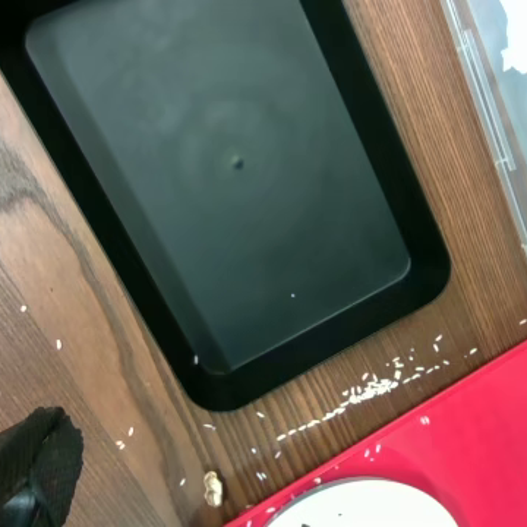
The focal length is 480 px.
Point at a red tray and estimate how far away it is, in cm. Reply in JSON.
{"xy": [454, 448], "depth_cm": 37.3}
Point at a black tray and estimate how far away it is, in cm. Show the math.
Position in the image: (204, 104)
Endpoints: (86, 216), (366, 61)
Apparent size = √((366 - 86)² + (216 - 61)²) = 320 px
Physical size ≈ 20.8 cm
Depth = focal length × physical size / apparent size = 480 × 20.8 / 320 = 31.2 cm
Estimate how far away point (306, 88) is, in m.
0.314
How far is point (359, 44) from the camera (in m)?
0.316
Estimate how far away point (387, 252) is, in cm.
34.1
